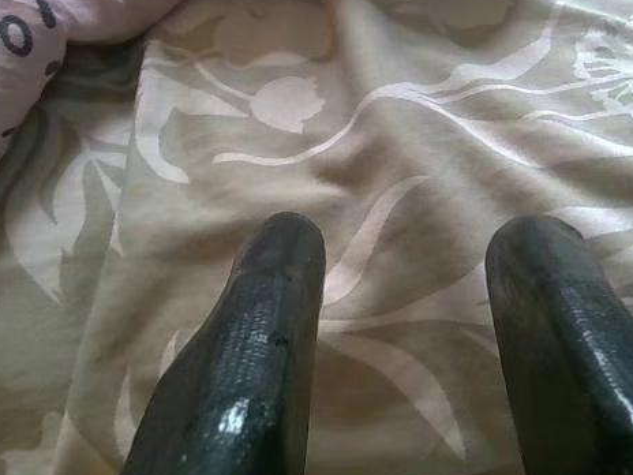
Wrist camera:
Distance of the point at column 40, row 58 from the lens? Roughly is fine. Don't use digits.
Answer:
Twenty-one centimetres
Looking at this photo, would you say the point at column 461, row 205 is nearer to the camera than the point at column 53, row 214?
Answer:
Yep
Distance of the point at column 171, row 109 from the lens? Roughly is fine. Don't use digits.
Answer:
Twenty-three centimetres
distance from camera to the point at column 382, row 421? Roughly is fine. Don't use digits.
Answer:
Nineteen centimetres
How far away from the viewer does the point at column 7, row 318 sit? Roughly is fine. Don't use digits.
Answer:
Twenty-one centimetres
Distance of the point at column 412, row 447 from the lens? Roughly is fine. Don't use digits.
Answer:
Nineteen centimetres
